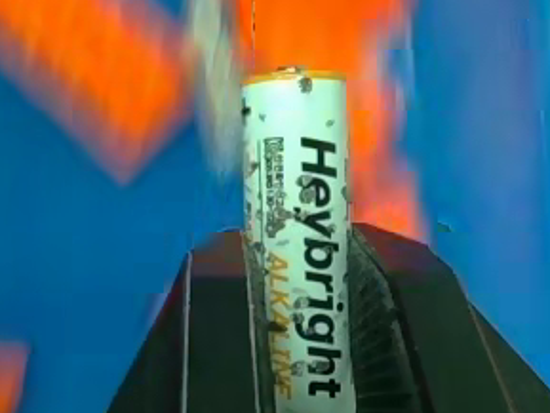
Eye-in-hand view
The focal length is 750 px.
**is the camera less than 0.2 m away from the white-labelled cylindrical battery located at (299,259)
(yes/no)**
Yes

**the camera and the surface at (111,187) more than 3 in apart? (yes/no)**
Yes

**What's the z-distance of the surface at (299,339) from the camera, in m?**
0.090 m

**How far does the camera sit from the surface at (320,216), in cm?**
9.2 cm

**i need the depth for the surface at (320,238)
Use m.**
0.092 m

